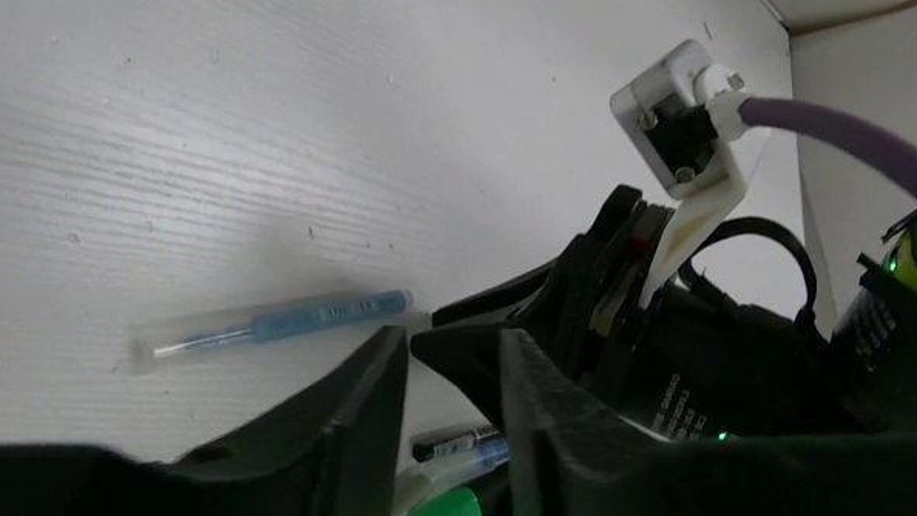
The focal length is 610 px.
In this image, the blue pen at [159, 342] sits on the gripper's left.
Moving straight along its axis, the tool tip reaches the level of the blue pen after 0.04 meters.
